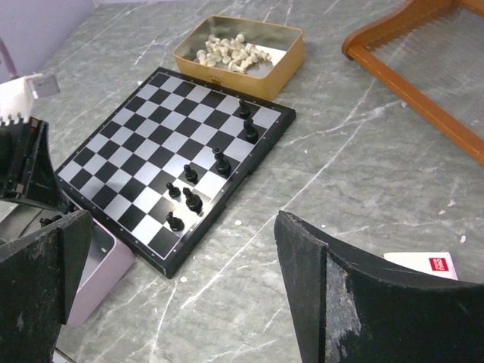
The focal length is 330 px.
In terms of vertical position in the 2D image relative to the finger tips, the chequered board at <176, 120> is further up.
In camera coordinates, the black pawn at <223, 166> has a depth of 428 mm.
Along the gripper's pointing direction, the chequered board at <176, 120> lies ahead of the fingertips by 320 mm.
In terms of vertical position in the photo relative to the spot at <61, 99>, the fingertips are further down.
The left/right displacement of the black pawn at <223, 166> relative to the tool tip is 42 mm right.
